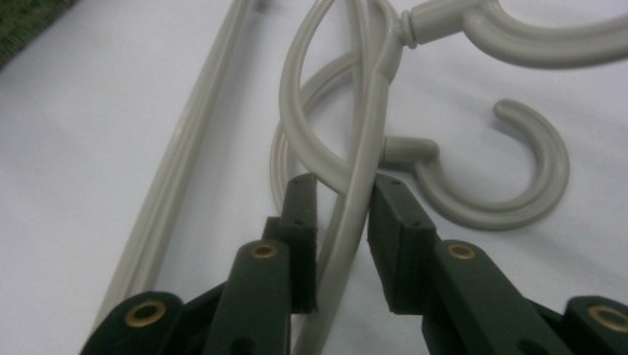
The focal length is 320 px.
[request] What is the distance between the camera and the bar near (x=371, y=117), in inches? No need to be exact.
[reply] 5 in
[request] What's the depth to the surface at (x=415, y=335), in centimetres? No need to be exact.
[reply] 13 cm
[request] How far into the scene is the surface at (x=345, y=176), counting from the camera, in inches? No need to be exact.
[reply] 5 in
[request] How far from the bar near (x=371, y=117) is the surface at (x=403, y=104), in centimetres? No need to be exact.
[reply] 6 cm
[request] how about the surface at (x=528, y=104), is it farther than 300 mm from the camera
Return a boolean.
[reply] False
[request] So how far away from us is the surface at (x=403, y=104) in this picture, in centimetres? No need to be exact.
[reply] 17 cm
